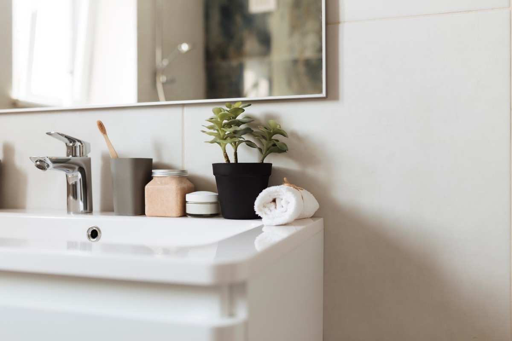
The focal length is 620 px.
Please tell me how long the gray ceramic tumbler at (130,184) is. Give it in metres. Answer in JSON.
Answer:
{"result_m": 0.106}
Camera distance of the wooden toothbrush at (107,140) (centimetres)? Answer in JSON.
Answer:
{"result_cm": 117.1}
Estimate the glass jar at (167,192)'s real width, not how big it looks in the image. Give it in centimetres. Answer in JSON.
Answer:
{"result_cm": 7.4}
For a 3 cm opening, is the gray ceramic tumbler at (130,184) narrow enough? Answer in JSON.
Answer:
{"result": false}
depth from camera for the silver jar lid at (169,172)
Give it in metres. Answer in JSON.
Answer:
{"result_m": 1.127}
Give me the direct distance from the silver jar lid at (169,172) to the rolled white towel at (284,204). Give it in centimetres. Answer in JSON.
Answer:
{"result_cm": 25.4}
